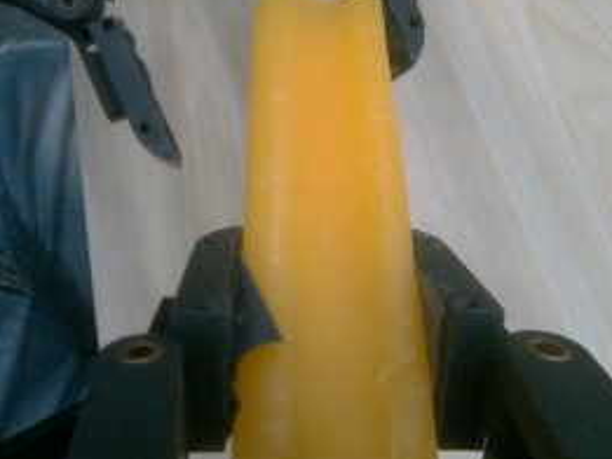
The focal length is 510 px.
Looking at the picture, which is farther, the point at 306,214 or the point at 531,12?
the point at 531,12

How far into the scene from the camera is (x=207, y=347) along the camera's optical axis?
0.224ft

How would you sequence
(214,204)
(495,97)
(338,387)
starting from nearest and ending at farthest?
(338,387) < (214,204) < (495,97)

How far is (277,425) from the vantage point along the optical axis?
0.242 feet

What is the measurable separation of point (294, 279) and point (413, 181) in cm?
17.0

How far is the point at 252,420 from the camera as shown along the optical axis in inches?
2.91

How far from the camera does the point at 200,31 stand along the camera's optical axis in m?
0.27

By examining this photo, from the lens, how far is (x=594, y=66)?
0.860 feet

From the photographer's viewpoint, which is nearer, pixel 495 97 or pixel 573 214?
pixel 573 214

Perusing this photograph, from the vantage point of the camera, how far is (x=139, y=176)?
0.778 feet

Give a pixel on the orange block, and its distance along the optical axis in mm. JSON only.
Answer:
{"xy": [329, 258], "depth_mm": 80}

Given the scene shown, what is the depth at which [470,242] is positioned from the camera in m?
0.23

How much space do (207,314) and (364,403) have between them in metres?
0.03

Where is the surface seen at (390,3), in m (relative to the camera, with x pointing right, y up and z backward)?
(0.024, 0.065, -0.149)

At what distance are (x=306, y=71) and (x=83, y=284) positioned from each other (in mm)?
245

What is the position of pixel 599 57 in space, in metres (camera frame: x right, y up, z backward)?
(0.145, 0.086, -0.264)

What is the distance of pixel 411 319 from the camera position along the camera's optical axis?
80mm

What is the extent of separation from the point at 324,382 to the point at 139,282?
0.535 feet
